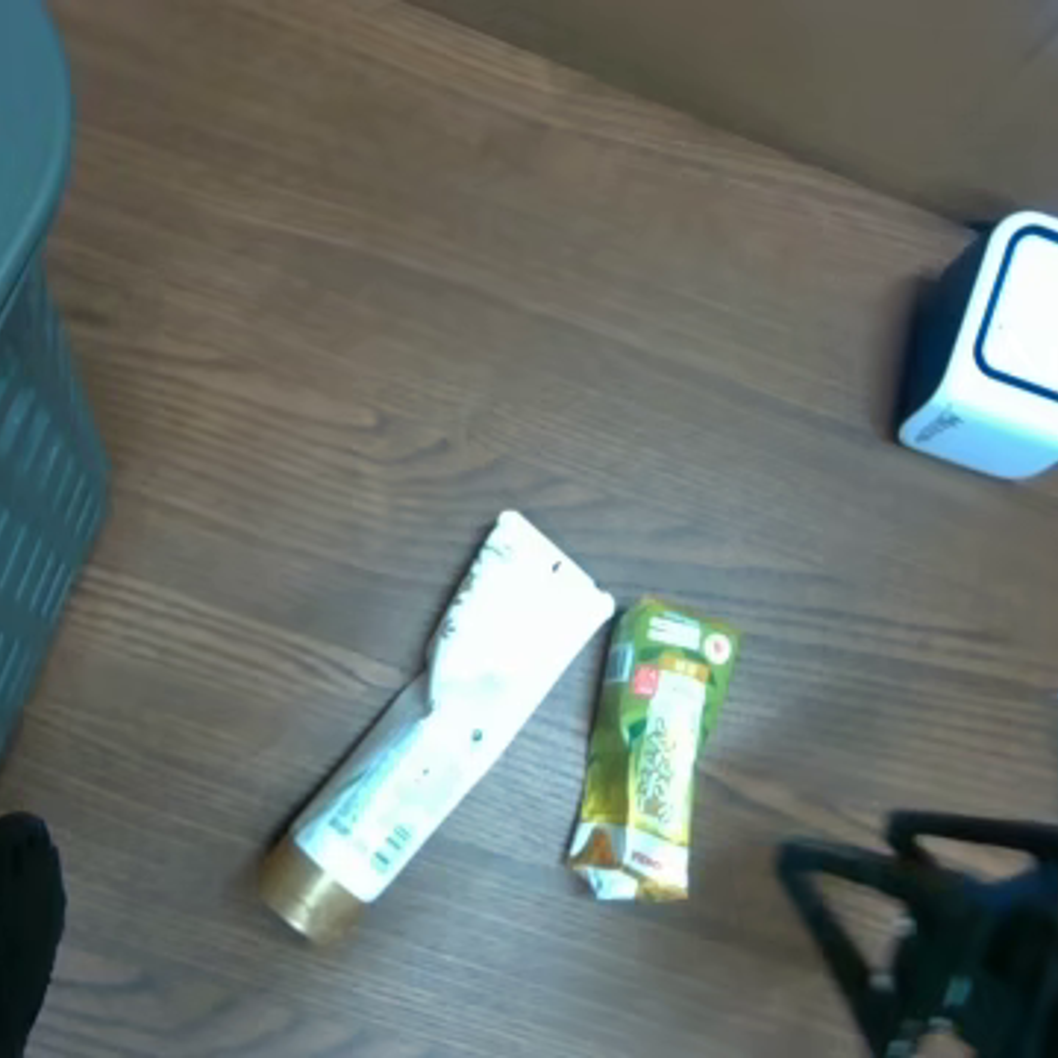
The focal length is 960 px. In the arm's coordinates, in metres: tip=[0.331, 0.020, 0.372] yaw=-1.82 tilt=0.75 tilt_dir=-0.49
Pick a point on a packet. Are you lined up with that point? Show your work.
Packet: at (674, 648)
Where the gripper would land, going straight down: (374, 809)
Gap right in the image ≈ 0.137 m
Gap up in the image ≈ 0.075 m
Image right, in the arm's axes = (cos(yaw), sin(yaw)) = (cos(-1.82), sin(-1.82)) = (-0.247, -0.969)
Image up, in the arm's axes = (-sin(yaw), cos(yaw)) = (0.969, -0.247)
Move = gap right · image right + gap up · image up = 0.137 · (-0.247, -0.969) + 0.075 · (0.969, -0.247) = (0.039, -0.151) m
New position = tip + move = (0.331, 0.020) + (0.039, -0.151) = (0.370, -0.131) m
Distance to move = √(0.039² + (-0.151)²) = 0.156 m
Lined up (within 0.02 m)? 0.156 ≥ 0.02, so no
